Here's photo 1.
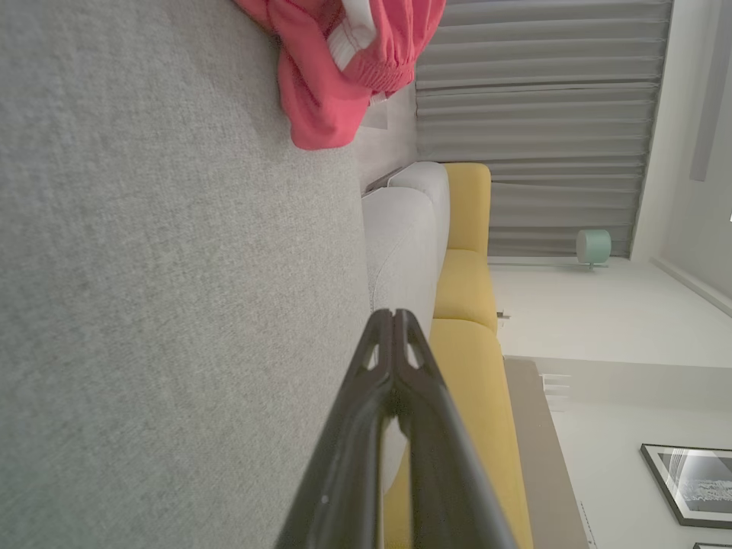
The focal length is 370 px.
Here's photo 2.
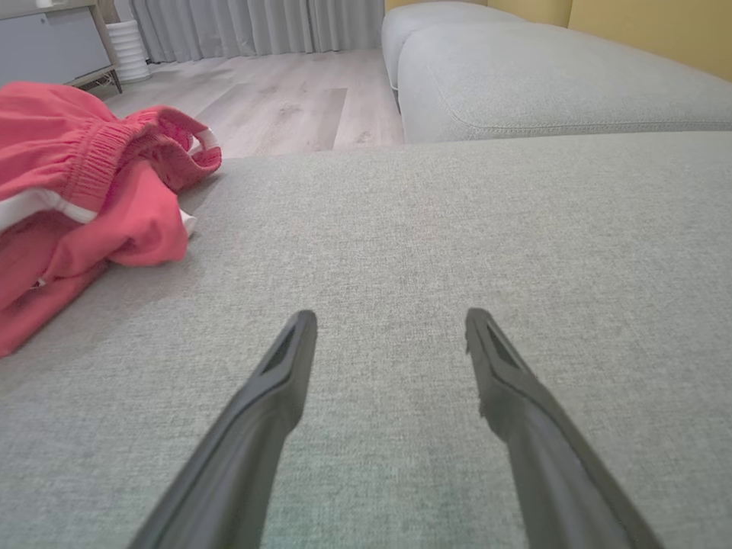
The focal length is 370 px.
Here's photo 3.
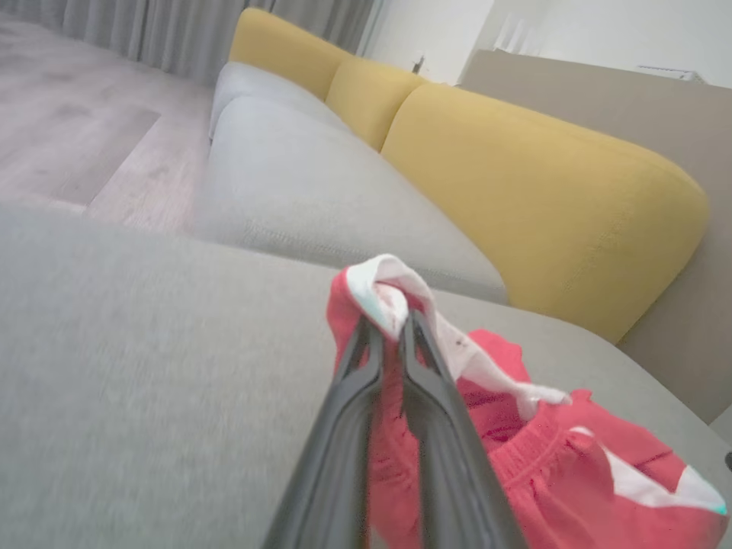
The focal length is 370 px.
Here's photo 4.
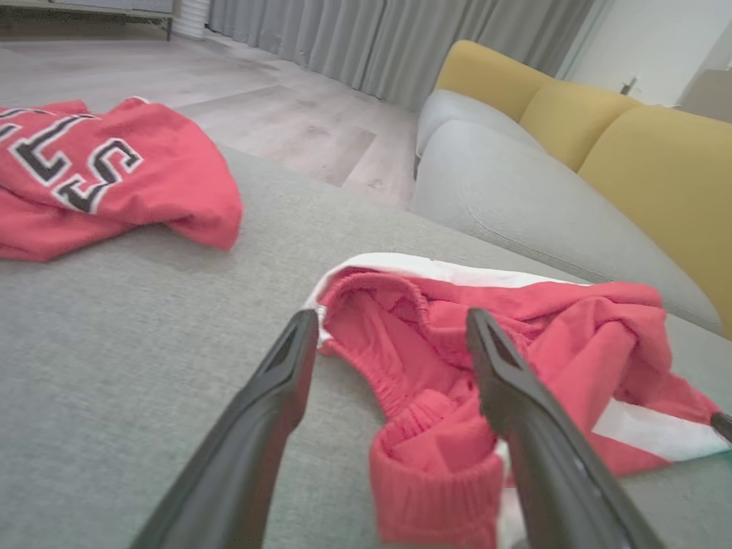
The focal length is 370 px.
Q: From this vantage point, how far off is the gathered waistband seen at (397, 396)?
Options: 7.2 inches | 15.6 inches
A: 7.2 inches
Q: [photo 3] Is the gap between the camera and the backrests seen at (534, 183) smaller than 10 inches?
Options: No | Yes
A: No
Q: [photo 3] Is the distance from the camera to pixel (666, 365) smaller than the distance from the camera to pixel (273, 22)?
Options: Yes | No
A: Yes
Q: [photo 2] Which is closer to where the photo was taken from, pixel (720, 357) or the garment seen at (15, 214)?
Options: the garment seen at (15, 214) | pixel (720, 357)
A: pixel (720, 357)
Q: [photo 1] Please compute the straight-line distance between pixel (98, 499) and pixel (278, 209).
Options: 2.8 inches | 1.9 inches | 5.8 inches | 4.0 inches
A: 5.8 inches
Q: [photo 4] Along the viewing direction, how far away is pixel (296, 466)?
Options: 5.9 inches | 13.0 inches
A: 5.9 inches
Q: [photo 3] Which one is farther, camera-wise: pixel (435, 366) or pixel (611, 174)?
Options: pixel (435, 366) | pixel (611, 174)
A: pixel (611, 174)
